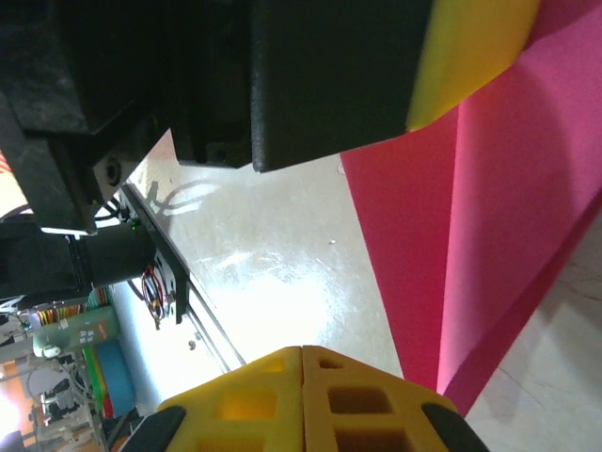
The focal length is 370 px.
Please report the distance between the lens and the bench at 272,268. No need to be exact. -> approx. 210 millimetres
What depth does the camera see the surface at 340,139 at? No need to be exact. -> approx. 80 millimetres
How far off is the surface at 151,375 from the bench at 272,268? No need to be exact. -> approx. 469 millimetres
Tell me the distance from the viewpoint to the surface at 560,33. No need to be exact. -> approx. 83 millimetres
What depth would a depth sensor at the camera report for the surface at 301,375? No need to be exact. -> approx. 75 millimetres
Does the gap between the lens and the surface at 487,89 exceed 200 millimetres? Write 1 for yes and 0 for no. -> 0
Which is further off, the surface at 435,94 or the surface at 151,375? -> the surface at 151,375
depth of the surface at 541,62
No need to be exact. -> approx. 87 millimetres
